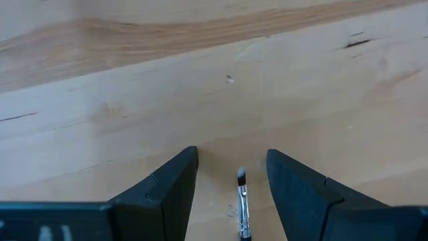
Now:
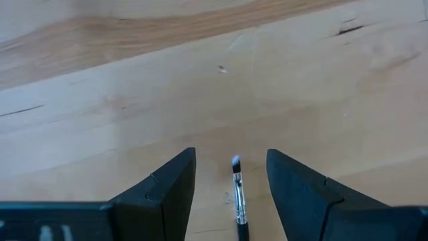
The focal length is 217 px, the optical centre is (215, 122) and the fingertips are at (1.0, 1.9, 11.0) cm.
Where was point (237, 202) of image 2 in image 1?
[240, 215]
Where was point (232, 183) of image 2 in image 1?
[236, 196]
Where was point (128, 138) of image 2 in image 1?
[127, 149]
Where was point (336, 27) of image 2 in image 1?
[344, 40]
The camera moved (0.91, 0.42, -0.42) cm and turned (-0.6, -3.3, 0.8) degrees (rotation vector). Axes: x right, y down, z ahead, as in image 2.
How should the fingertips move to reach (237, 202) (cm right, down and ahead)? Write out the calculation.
Match in image 1: (240, 215)
Lens distortion: small
Corrected for the turn = (240, 215) rotated by (0.6, 3.3, -0.8) degrees = (254, 213)
Parallax in x = 254 - 237 = 17 px
Pixels from centre = 254 - 215 = 39 px
Depth = (focal length * move right - pixels from centre * move ahead) / parallax = (217 * 0.91 - 39 * (-0.42)) / 17 = (197.47 - (-16.38)) / 17 = 213.85 / 17 = 12.6 cm
Right of the camera = (x - centre x) * depth / focal length = (237 - 215) * 12.6 / 217 = 1.3 cm
Down from the camera = (y - centre y) * depth / focal length = (202 - 122) * 12.6 / 217 = 4.6 cm
Offset = (right, down, depth) - fingertips = (1.3, 4.6, 12.6) - (1.0, 1.9, 11.0) = (0.3, 2.7, 1.6) cm
Between the fingers? no
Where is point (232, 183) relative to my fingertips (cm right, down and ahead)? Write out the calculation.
Match in image 1: (236, 196)
Lens distortion: small
Corrected for the turn = (236, 196) rotated by (0.6, 3.3, -0.8) degrees = (250, 194)
Parallax in x = 250 - 232 = 18 px
Pixels from centre = 250 - 215 = 35 px
Depth = (focal length * move right - pixels from centre * move ahead) / parallax = (217 * 0.91 - 35 * (-0.42)) / 18 = (197.47 - (-14.7)) / 18 = 212.17 / 18 = 11.8 cm
Right of the camera = (x - centre x) * depth / focal length = (232 - 215) * 11.8 / 217 = 0.9 cm
Down from the camera = (y - centre y) * depth / focal length = (183 - 122) * 11.8 / 217 = 3.3 cm
Offset = (right, down, depth) - fingertips = (0.9, 3.3, 11.8) - (1.0, 1.9, 11.0) = (-0.1, 1.4, 0.8) cm
Between the fingers? maybe
